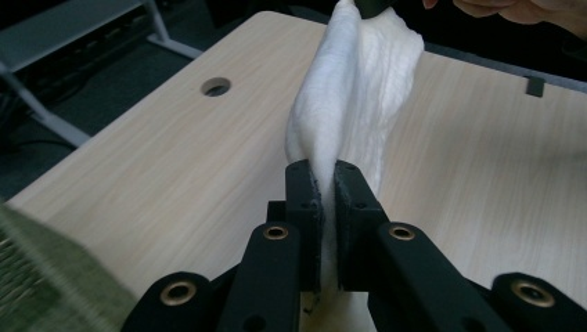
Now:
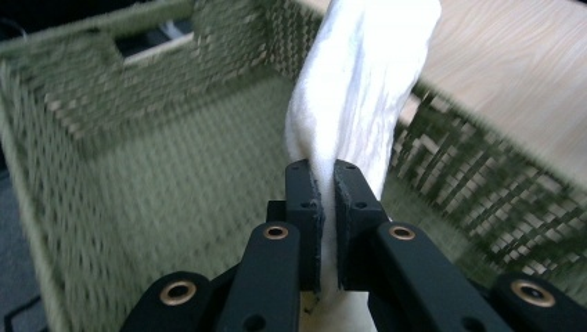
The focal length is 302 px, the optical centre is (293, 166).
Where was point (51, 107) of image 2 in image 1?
out of view
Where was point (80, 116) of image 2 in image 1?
out of view
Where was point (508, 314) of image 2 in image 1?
on the gripper
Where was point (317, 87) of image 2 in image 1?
moved
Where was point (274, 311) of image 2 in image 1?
on the gripper
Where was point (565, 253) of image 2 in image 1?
out of view
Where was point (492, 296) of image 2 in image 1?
on the gripper
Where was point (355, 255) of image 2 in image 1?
on the gripper
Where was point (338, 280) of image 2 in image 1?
on the gripper
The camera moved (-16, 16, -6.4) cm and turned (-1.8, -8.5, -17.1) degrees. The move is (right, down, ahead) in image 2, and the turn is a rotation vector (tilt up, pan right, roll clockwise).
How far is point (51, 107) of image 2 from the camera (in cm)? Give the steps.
Same point in image 1: out of view, so can't triangulate
Depth by eye ≈ 29.5 cm
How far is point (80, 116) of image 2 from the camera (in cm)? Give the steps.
Same point in image 1: out of view, so can't triangulate
Depth by eye ≈ 31.9 cm
